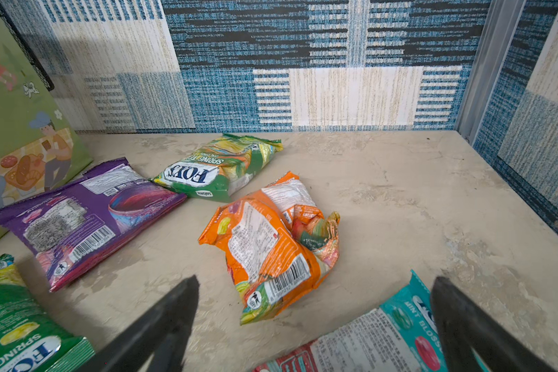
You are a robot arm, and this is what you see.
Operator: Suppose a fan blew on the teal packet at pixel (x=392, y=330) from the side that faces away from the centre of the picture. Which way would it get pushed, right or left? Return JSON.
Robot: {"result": "left"}
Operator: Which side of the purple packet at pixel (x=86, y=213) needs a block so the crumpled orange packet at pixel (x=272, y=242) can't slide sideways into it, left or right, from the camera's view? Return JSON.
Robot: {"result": "right"}
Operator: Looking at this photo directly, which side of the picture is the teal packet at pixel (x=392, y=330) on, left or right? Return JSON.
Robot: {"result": "right"}
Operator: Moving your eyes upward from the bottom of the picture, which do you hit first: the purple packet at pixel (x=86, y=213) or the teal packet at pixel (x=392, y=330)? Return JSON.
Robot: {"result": "the teal packet"}
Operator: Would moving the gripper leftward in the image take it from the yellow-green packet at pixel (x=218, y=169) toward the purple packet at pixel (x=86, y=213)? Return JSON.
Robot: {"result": "yes"}
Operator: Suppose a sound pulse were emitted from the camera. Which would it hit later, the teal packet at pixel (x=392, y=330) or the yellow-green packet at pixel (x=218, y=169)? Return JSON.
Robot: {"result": "the yellow-green packet"}
